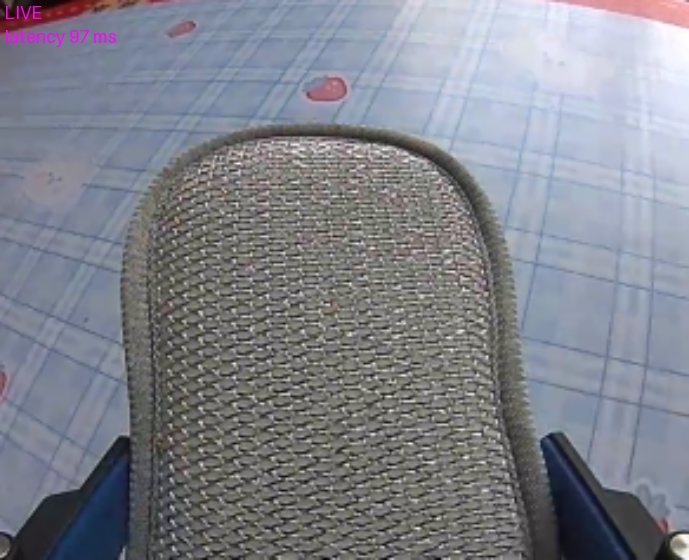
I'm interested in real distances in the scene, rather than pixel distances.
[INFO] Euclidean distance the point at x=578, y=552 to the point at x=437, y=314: 2 inches
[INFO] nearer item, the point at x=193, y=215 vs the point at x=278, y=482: the point at x=278, y=482
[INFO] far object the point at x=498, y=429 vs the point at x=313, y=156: the point at x=313, y=156
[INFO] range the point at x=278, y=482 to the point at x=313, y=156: 3 inches
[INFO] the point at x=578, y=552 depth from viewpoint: 3 inches
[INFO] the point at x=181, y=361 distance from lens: 4 inches
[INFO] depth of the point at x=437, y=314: 4 inches
